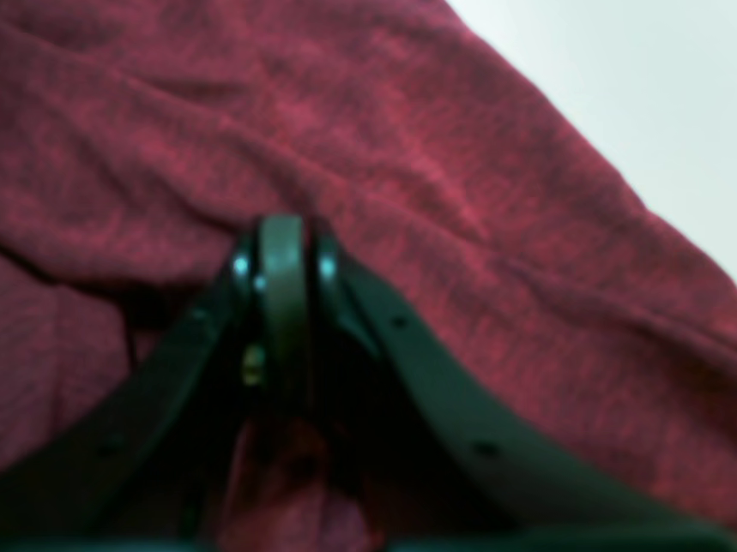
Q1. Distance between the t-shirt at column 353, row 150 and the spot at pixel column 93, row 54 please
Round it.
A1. 3 in

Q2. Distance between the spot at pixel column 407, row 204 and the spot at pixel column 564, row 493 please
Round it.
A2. 3 in

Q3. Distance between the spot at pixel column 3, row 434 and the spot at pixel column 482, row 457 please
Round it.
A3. 4 in

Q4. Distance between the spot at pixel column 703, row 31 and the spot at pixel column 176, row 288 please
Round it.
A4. 6 in

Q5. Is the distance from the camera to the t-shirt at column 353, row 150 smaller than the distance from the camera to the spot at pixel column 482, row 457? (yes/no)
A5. no

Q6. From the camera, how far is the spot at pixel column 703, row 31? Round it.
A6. 5 in

